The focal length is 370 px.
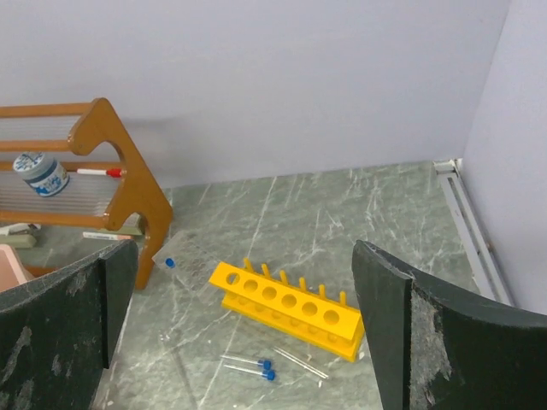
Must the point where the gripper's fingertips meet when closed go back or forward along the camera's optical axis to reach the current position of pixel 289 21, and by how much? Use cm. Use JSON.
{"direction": "forward", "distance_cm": 41.1}

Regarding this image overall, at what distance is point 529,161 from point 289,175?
431 millimetres

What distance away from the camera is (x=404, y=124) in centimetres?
71.1

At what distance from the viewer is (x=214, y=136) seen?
736 mm

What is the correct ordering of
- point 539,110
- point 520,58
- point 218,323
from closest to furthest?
point 539,110 → point 520,58 → point 218,323

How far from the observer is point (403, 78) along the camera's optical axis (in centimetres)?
63.5

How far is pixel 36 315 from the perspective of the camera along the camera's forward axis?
8.1 cm

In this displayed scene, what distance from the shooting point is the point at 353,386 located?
21.16 inches

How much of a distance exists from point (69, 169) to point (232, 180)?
1.077 feet

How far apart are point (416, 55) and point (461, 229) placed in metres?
0.31

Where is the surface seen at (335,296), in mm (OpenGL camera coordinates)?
(103, -154, -626)

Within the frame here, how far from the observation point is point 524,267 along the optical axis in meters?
0.57

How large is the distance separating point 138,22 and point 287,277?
0.48m

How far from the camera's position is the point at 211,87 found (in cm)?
64.9

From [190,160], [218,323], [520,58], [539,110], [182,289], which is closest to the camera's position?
[539,110]

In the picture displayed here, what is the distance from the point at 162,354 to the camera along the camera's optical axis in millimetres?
607

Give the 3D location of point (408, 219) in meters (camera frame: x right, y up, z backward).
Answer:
(0.249, -0.028, -0.698)

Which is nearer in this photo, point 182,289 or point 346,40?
point 346,40

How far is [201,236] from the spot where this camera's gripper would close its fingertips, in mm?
617

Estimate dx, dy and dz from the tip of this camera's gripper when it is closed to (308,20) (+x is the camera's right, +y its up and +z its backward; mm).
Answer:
(65, 297, -410)

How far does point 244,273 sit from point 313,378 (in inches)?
7.30

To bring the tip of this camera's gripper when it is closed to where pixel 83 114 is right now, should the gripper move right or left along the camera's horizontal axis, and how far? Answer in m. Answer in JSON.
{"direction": "left", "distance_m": 0.268}

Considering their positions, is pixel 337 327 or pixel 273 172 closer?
pixel 337 327

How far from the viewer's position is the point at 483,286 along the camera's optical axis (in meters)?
0.60

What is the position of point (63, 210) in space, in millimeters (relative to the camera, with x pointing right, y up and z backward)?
(-379, -10, -650)

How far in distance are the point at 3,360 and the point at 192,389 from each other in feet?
1.85

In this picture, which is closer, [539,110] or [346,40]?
[539,110]
